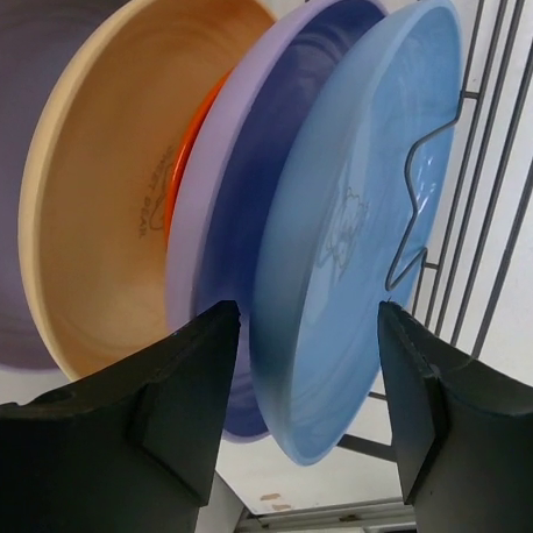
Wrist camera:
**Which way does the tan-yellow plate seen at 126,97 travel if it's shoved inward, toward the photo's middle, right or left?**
Right.

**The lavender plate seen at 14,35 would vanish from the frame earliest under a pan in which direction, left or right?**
Right.

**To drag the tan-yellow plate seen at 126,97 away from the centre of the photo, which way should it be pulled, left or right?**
Left.

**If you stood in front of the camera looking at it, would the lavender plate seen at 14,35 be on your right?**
Yes.

